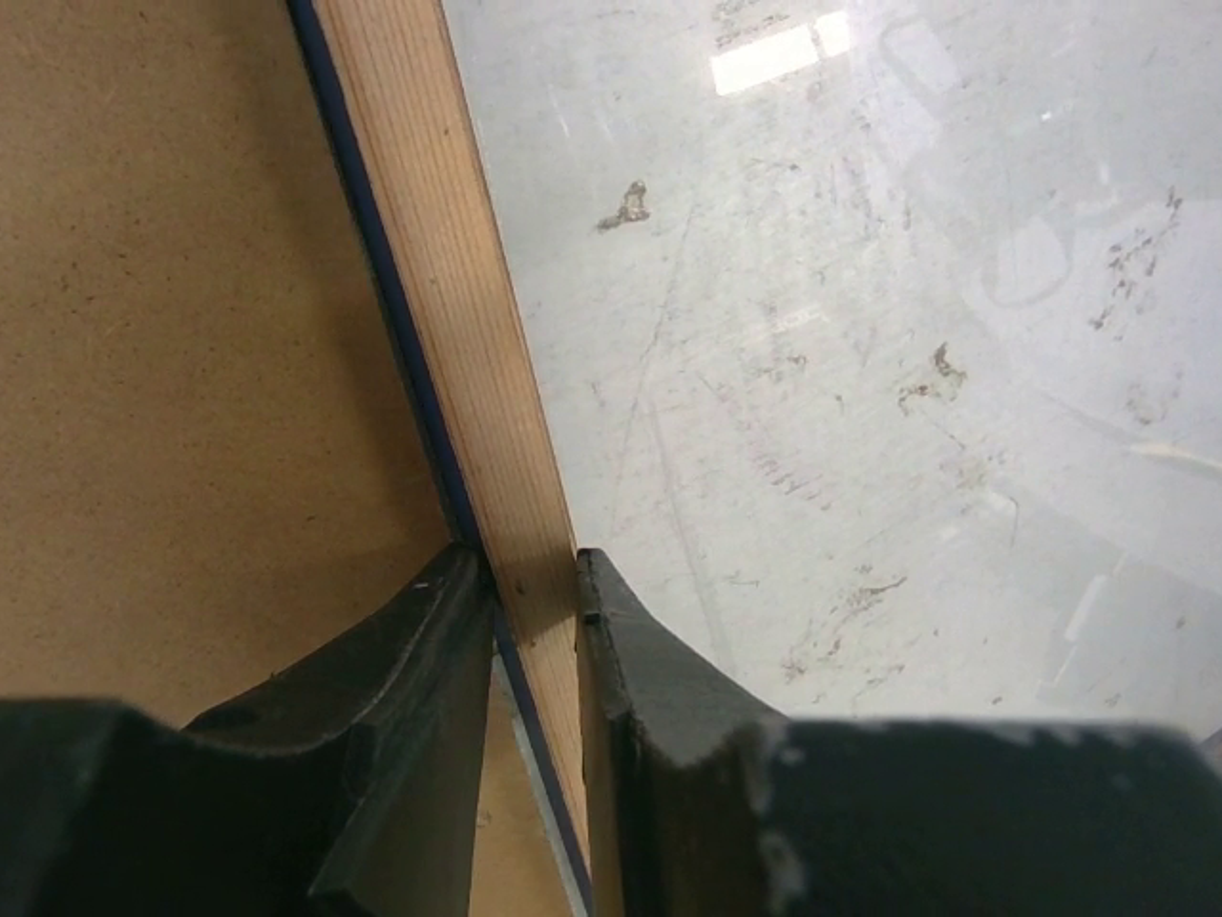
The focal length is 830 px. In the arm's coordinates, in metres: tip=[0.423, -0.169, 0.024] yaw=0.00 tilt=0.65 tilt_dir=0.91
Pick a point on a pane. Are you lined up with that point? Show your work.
Pane: at (940, 243)
Going straight down, the gripper lands at: (528, 562)
Gap right in the picture ≈ 0.104 m
Gap up in the picture ≈ 0.050 m
Picture right, in the arm's axes = (cos(yaw), sin(yaw)) = (cos(0.00), sin(0.00)) = (1.000, 0.000)
Picture up, in the arm's axes = (-sin(yaw), cos(yaw)) = (0.000, 1.000)
Move = gap right · picture right + gap up · picture up = 0.104 · (1.000, 0.000) + 0.050 · (0.000, 1.000) = (0.104, 0.050) m
Goal = tip + move = (0.423, -0.169) + (0.104, 0.050) = (0.527, -0.119) m
Distance to move = √(0.104² + 0.050²) = 0.115 m
Lined up (within 0.02 m)? 0.115 ≥ 0.02, so no
